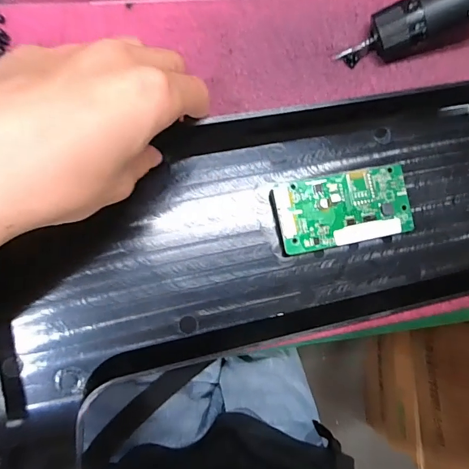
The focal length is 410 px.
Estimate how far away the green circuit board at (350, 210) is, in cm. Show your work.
Opposite edges: (275, 222), (408, 196)
Real span ≈ 9.3 cm
Apparent span = √((408 − 275)² + (222 − 196)²) = 136 px
Distance from the camera = focal length × real span ÷ apparent span = 410 × 9.3 ÷ 136 = 28.0 cm
